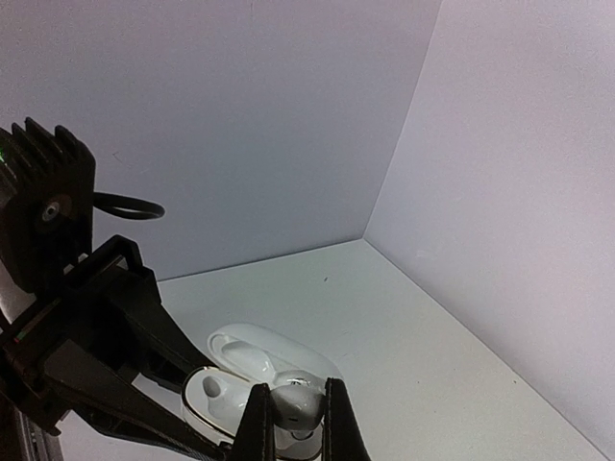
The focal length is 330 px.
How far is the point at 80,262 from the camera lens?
0.136 m

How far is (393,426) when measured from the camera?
1.284ft

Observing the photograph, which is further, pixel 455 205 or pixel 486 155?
pixel 455 205

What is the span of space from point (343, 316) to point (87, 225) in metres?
0.515

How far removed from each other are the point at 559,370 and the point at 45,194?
2.424 feet

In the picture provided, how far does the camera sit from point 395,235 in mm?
752

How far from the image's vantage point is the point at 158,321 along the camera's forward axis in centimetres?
12.8

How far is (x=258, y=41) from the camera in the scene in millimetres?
404

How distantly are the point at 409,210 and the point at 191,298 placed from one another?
0.491 meters

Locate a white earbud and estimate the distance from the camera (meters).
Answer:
(296, 404), 0.088 meters

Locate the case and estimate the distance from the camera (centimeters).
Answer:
(213, 398), 10.3 centimeters

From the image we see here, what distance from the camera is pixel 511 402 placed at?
451 millimetres

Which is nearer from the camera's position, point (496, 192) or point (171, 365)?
point (171, 365)

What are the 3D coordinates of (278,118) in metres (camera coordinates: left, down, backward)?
(0.035, -0.176, -0.496)

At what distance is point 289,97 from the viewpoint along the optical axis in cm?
48.6

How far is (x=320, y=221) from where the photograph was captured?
2.277ft

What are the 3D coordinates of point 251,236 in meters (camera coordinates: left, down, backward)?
(0.091, 0.010, -0.601)

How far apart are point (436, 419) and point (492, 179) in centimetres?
43.3

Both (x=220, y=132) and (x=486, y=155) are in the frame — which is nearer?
(x=220, y=132)
